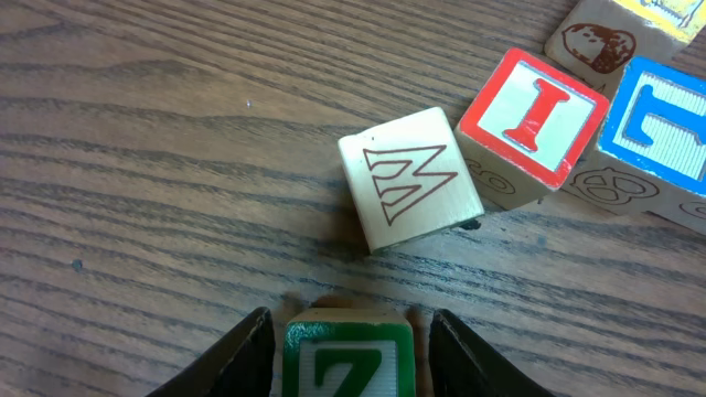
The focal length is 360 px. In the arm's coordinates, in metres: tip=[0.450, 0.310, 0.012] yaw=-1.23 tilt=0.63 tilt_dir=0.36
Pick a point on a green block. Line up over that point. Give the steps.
Green block: at (349, 345)
Going straight down, the gripper lands at: (349, 328)
Gap right in the picture ≈ -0.001 m
Gap up in the picture ≈ -0.002 m
Picture right, in the arm's axes = (cos(yaw), sin(yaw)) = (cos(-1.23), sin(-1.23)) = (0.334, -0.942)
Picture up, in the arm's axes = (-sin(yaw), cos(yaw)) = (0.942, 0.334)
Move = gap right · picture right + gap up · picture up = -0.001 · (0.334, -0.942) + (-0.002) · (0.942, 0.334) = (-0.002, 0.000) m
New position = tip + move = (0.450, 0.310) + (-0.002, 0.000) = (0.448, 0.310) m
Length of the move = √((-0.002)² + 0.000²) = 0.002 m
Lined up to begin with (within 0.02 m)? 0.002 < 0.02, so yes
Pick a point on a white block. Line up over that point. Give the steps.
White block: at (415, 196)
Going straight down, the gripper lands at: (349, 328)
Gap right in the picture ≈ 0.016 m
Gap up in the picture ≈ 0.033 m
Picture right, in the arm's axes = (cos(yaw), sin(yaw)) = (cos(-1.23), sin(-1.23)) = (0.334, -0.942)
Picture up, in the arm's axes = (-sin(yaw), cos(yaw)) = (0.942, 0.334)
Move = gap right · picture right + gap up · picture up = 0.016 · (0.334, -0.942) + 0.033 · (0.942, 0.334) = (0.036, -0.004) m
New position = tip + move = (0.450, 0.310) + (0.036, -0.004) = (0.486, 0.306) m
Length of the move = √(0.036² + (-0.004)²) = 0.036 m
Lined up to begin with (within 0.02 m)? 0.036 ≥ 0.02, so no
